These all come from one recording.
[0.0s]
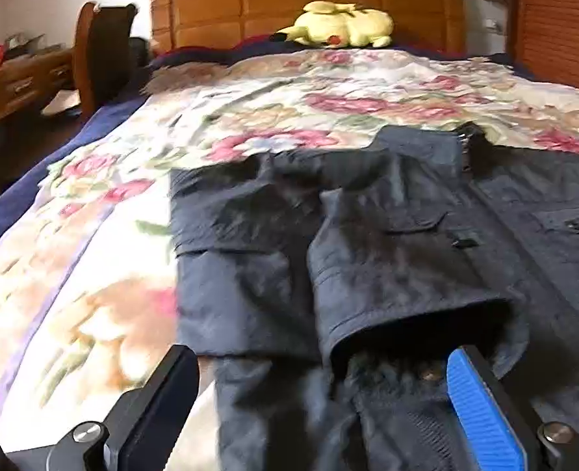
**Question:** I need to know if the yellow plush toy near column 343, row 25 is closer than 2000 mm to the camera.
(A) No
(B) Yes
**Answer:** (B) Yes

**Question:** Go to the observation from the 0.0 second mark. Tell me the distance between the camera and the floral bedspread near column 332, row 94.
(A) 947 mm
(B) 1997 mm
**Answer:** (A) 947 mm

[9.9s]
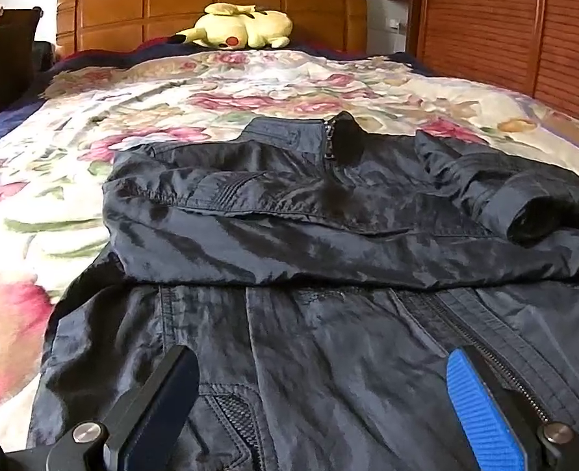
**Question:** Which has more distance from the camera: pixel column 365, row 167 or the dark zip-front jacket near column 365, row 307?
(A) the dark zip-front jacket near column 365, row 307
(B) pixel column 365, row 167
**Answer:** (B) pixel column 365, row 167

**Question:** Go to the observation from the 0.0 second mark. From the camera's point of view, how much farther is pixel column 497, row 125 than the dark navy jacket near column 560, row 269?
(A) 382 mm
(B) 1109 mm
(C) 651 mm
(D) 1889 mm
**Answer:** (A) 382 mm

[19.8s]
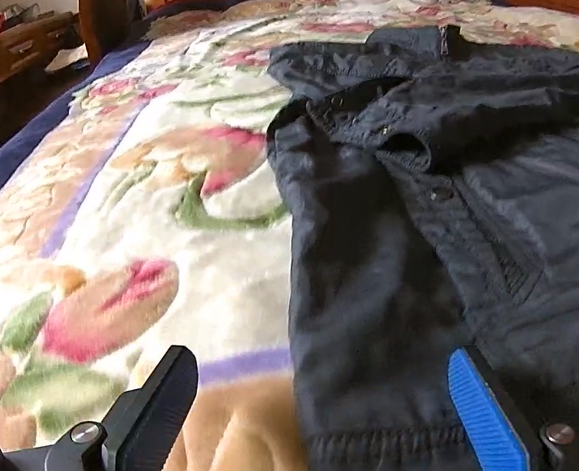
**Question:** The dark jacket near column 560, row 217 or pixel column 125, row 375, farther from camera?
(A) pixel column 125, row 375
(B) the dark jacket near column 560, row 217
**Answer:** (B) the dark jacket near column 560, row 217

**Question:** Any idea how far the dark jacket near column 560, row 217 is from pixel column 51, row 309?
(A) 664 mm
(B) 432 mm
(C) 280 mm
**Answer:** (C) 280 mm

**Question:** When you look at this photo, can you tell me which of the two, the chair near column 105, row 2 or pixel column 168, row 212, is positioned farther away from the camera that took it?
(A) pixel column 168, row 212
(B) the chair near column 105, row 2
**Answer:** (B) the chair near column 105, row 2

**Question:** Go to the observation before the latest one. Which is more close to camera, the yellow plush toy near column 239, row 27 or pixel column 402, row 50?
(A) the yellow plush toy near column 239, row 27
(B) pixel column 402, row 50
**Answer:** (A) the yellow plush toy near column 239, row 27

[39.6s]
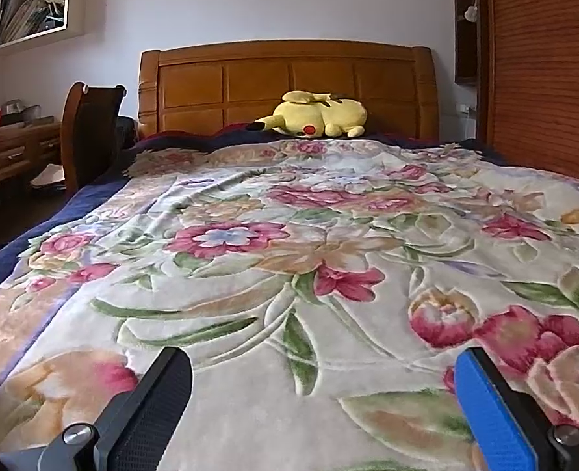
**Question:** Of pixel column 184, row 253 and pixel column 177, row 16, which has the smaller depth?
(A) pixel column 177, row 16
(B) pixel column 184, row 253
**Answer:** (B) pixel column 184, row 253

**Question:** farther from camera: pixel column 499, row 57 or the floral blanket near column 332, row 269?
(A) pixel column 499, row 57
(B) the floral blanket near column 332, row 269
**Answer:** (A) pixel column 499, row 57

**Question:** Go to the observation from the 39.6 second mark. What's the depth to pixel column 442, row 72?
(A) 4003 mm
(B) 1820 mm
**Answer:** (B) 1820 mm

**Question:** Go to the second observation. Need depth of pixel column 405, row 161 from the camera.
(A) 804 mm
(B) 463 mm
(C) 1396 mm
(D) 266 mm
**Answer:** (B) 463 mm

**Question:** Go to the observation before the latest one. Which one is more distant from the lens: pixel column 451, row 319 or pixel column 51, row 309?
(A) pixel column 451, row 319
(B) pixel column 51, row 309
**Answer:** (B) pixel column 51, row 309

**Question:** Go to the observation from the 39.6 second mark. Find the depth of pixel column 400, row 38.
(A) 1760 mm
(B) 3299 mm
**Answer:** (A) 1760 mm

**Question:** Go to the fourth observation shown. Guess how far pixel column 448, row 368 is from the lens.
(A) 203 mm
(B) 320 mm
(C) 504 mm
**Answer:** (B) 320 mm

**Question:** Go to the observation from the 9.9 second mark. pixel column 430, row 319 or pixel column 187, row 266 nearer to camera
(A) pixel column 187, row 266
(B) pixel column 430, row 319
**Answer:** (B) pixel column 430, row 319

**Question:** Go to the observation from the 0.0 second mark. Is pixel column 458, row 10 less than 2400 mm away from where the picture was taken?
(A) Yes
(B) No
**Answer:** (A) Yes

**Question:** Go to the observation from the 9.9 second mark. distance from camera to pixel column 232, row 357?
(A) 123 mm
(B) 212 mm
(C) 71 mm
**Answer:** (B) 212 mm

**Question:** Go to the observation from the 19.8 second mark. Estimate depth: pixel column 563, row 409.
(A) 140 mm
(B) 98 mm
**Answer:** (B) 98 mm

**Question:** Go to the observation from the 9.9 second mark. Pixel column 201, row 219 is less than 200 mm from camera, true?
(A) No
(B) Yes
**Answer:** (A) No

